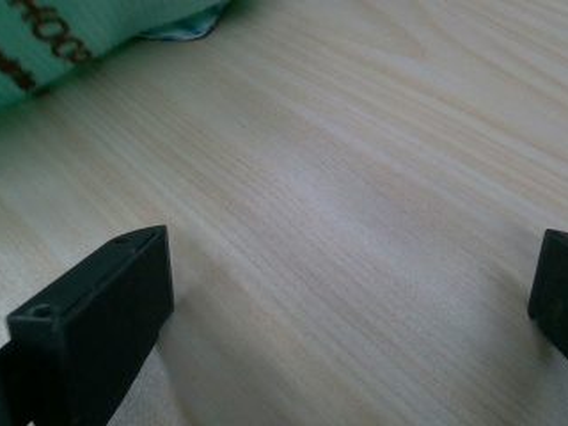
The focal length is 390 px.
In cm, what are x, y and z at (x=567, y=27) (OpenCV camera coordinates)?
(11.0, -7.2, 14.0)

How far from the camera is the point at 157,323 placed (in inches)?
3.15

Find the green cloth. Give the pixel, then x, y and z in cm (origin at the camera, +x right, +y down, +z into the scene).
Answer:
(7, 45), at (-8.1, -4.9, 11.9)

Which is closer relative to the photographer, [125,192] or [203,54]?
[125,192]

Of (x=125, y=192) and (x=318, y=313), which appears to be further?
(x=125, y=192)

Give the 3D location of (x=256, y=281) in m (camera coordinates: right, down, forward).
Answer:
(-0.007, 0.018, 0.103)

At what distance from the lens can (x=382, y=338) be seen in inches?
3.69

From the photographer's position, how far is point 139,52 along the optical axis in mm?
146

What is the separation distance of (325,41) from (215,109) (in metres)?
0.050

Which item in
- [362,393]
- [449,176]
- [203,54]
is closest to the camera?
[362,393]

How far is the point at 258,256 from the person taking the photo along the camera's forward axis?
4.18 inches

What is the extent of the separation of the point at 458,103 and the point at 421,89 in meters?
0.013

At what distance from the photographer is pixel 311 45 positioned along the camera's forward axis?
14.3 centimetres

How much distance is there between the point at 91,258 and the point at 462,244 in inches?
3.54

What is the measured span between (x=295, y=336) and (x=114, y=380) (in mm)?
44

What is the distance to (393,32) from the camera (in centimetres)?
14.4

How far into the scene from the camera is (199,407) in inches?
3.55

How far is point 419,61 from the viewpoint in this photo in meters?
0.137
